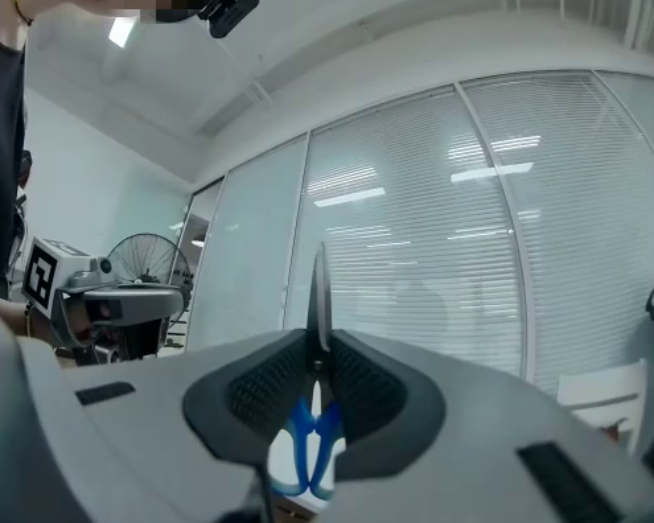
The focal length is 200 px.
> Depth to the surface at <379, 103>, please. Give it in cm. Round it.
101 centimeters
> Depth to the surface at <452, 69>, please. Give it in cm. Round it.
80 centimeters
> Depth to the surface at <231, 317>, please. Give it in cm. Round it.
120 centimeters
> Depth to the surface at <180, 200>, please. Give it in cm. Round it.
205 centimeters
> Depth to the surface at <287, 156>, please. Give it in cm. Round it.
135 centimeters
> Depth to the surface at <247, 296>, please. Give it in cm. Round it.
118 centimeters
